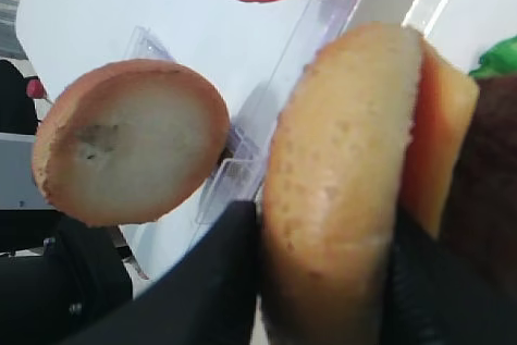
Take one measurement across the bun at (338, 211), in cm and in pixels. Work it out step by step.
Physical size ~ 2.5 cm
Endpoints: (262, 199), (394, 221)
Size in pixels = sqrt((394 - 262)**2 + (221 - 199)**2) = 134 px
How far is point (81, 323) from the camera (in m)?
0.39
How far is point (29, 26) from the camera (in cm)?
55.3
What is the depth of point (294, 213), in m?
0.09
